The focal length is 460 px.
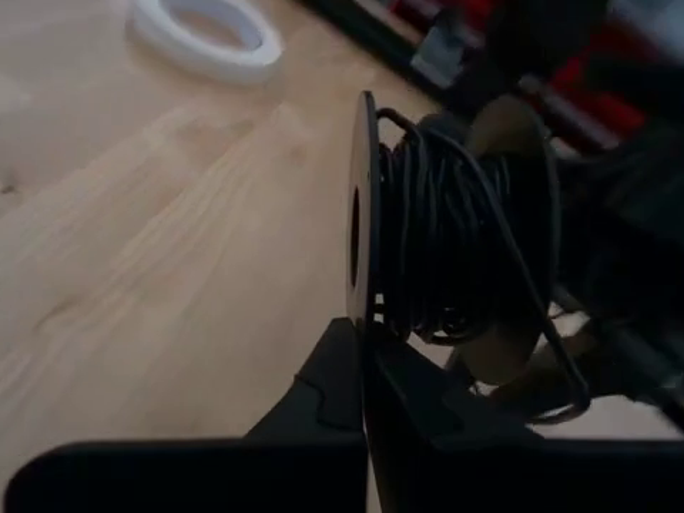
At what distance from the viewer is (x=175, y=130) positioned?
0.272 metres

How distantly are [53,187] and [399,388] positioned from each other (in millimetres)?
201

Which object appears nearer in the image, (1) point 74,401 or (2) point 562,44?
(1) point 74,401

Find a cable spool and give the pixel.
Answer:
(431, 230)

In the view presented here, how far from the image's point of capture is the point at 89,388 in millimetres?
162

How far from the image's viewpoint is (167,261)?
0.214 m

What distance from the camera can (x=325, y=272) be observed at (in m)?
0.265

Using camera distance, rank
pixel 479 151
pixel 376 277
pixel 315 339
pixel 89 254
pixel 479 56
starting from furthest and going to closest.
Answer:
pixel 479 56, pixel 315 339, pixel 89 254, pixel 479 151, pixel 376 277

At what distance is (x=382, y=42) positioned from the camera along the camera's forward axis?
50.4 centimetres

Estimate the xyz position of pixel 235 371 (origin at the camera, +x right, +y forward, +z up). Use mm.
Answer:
(-46, 198, -50)

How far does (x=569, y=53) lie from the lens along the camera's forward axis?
0.452m

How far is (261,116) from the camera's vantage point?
1.077ft

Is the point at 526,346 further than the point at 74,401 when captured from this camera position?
No

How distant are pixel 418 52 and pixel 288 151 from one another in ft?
0.958

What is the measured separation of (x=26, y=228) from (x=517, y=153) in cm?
19.0

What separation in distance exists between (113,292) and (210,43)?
203 millimetres

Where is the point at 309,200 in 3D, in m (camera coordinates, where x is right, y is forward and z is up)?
(-0.021, 0.299, 0.036)

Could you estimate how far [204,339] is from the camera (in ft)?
0.654
